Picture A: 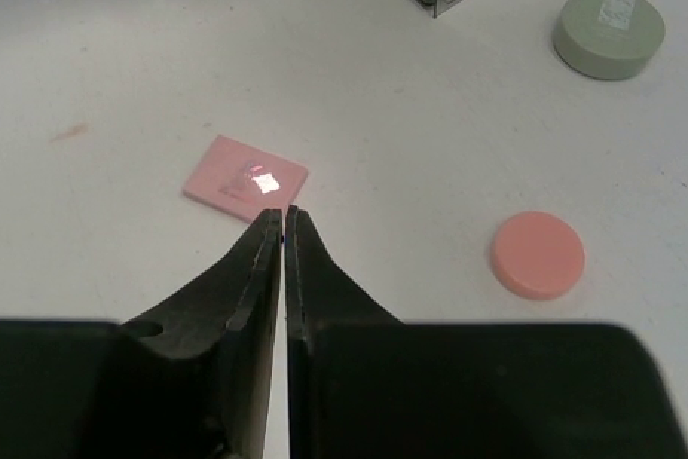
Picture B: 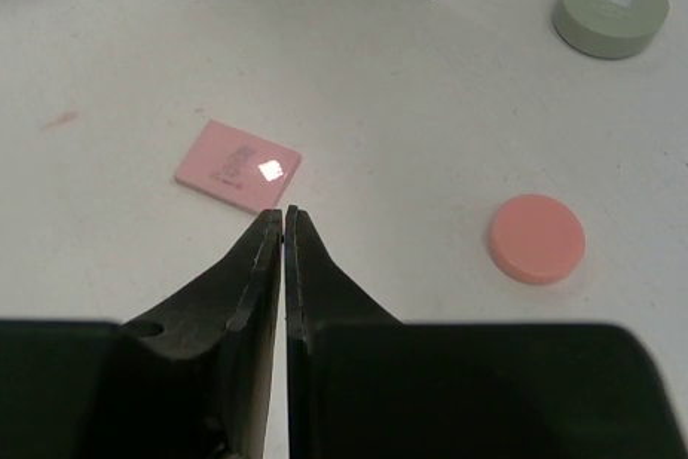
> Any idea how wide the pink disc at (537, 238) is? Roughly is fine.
0.06 m
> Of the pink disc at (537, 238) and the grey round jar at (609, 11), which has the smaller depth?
the pink disc
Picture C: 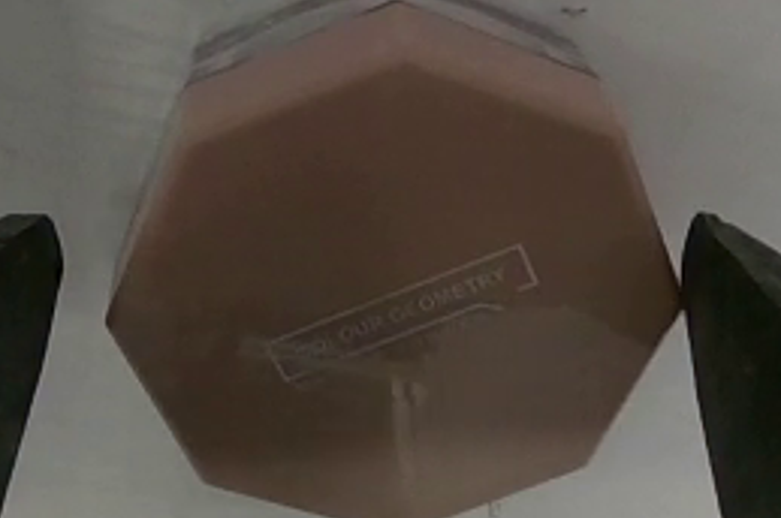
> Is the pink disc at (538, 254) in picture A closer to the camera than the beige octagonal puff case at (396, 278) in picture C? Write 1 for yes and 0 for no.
0
